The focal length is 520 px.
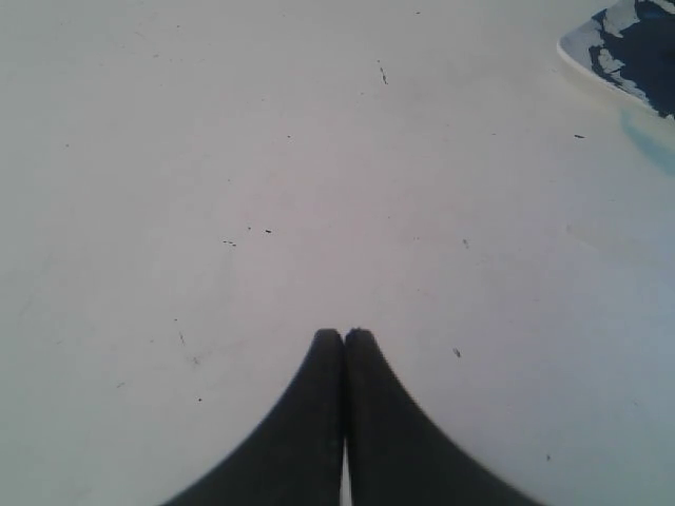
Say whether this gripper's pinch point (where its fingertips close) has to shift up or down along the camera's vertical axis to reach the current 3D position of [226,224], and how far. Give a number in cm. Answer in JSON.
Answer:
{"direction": "up", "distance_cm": 3.5}

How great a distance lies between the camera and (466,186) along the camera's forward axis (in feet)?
1.15

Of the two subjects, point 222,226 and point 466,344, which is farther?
point 222,226

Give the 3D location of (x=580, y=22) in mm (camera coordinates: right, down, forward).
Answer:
(243, -205, 520)

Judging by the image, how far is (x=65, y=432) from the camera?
9.22 inches

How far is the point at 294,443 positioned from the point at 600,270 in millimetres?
271

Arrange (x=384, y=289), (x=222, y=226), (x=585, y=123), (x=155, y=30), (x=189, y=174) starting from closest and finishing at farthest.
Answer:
(x=384, y=289), (x=222, y=226), (x=189, y=174), (x=585, y=123), (x=155, y=30)

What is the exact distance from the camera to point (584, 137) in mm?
389

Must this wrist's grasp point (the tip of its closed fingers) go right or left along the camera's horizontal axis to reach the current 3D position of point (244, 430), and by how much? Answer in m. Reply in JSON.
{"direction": "left", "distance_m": 0.042}

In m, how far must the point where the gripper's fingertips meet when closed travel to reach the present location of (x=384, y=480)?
0.06

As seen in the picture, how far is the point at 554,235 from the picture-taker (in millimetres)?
317

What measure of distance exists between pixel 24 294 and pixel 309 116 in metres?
0.23

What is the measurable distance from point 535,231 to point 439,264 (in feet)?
0.22

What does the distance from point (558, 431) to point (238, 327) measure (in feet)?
0.52

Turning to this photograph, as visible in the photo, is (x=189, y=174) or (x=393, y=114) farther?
(x=393, y=114)

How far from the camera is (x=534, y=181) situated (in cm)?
35.3

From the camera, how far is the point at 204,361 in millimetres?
257

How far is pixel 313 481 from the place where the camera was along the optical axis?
0.207 ft

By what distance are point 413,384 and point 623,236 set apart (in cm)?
16.6

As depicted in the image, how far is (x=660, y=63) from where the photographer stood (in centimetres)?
44.4

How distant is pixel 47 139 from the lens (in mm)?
390

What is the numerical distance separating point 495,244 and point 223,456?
0.623ft

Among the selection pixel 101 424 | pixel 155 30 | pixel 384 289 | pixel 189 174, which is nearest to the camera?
pixel 101 424

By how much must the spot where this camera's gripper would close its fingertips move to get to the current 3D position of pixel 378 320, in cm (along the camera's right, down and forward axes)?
(2.1, 1.6, 15.3)

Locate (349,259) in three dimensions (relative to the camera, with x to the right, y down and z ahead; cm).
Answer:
(0.8, 1.8, 30.3)

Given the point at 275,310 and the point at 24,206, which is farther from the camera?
the point at 24,206

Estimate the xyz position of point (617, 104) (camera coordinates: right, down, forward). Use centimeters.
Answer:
(22.2, -9.8, 41.3)
